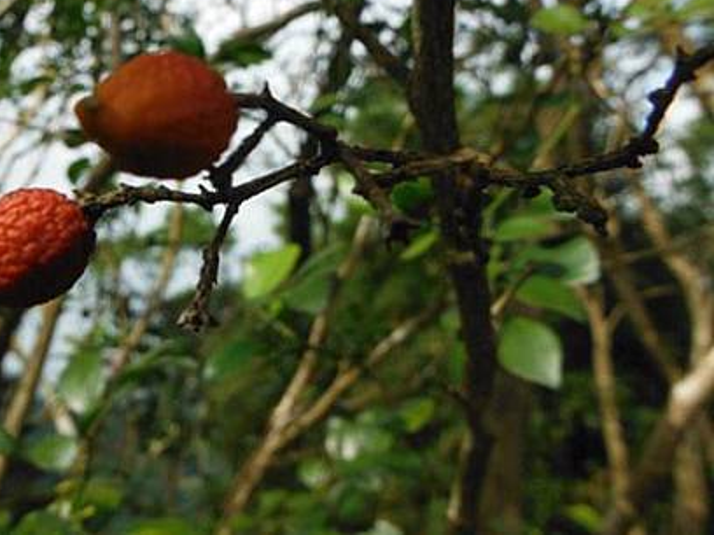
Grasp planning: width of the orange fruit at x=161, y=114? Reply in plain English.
Around 14mm across.
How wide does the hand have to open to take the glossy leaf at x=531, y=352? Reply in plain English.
About 12mm across.
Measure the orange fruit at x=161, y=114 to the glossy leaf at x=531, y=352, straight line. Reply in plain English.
My estimate is 172mm.
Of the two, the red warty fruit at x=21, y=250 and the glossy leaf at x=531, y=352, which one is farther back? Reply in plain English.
The glossy leaf is the farther one.
